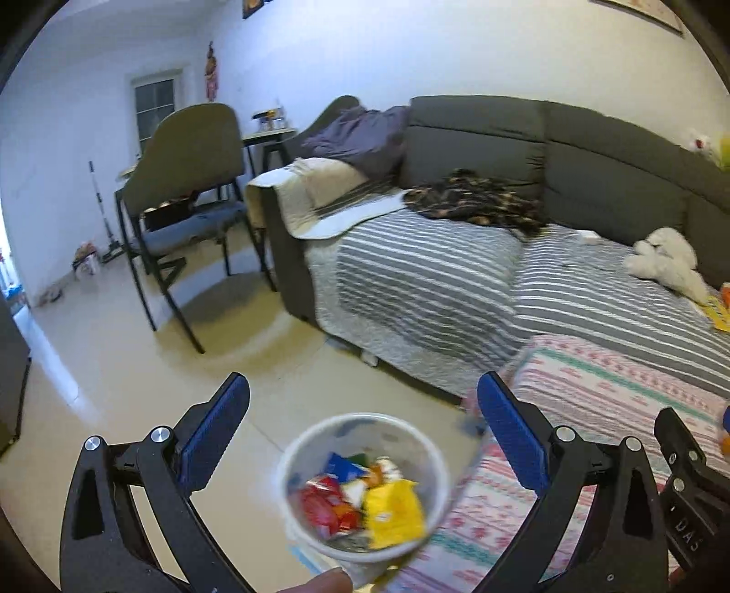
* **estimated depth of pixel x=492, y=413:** 9.3 cm
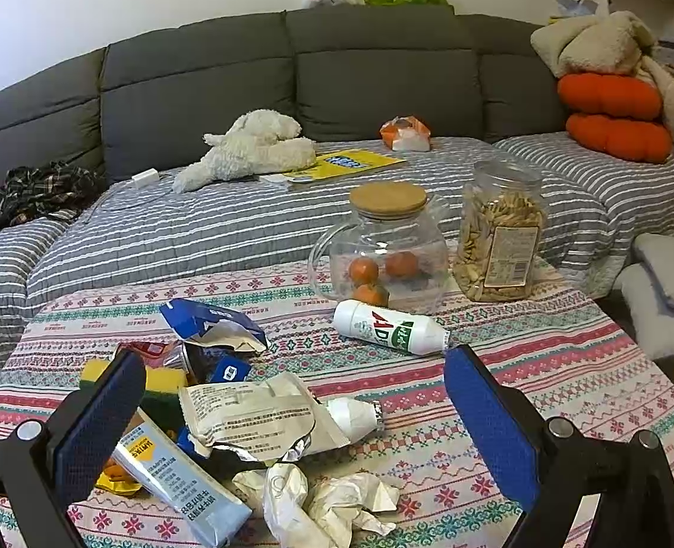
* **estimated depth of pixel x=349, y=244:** 37.8 cm
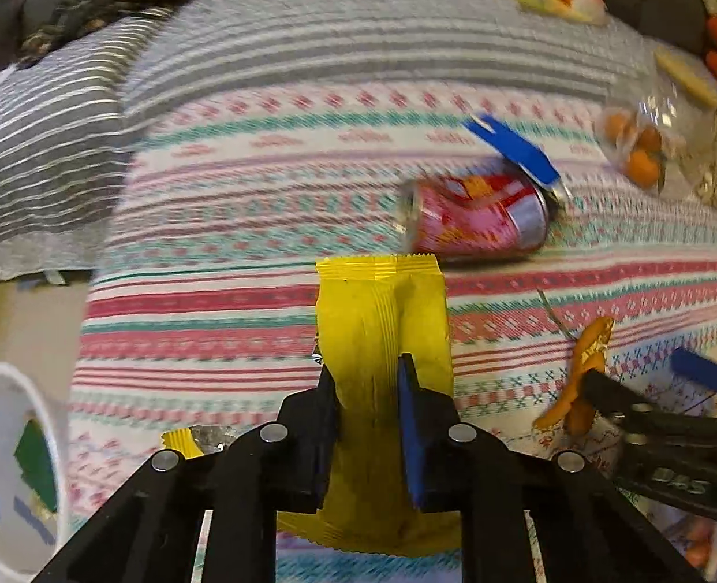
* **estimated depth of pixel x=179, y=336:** 18.7 cm
